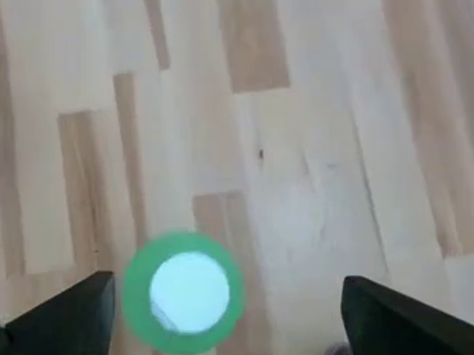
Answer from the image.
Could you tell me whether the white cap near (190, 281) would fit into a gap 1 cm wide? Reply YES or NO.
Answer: NO.
